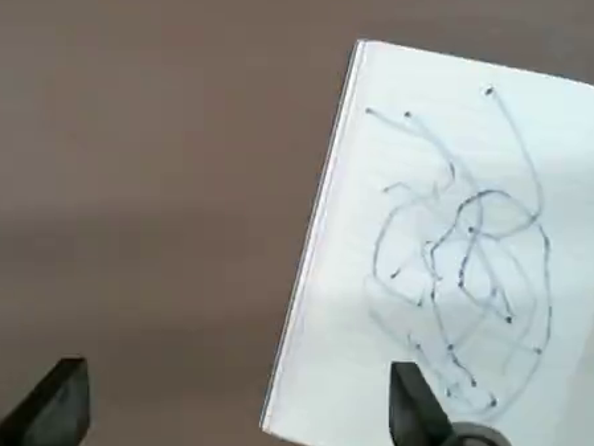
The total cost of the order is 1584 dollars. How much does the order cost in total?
1584 dollars
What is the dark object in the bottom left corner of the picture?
It looks like one of the gripper's black fingers.
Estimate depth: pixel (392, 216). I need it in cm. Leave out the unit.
26.1
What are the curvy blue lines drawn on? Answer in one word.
Paper
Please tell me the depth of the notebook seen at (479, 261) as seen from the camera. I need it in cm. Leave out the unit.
26.1
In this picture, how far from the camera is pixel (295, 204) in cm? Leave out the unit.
26.5
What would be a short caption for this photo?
Open notebook with tangled pen lines
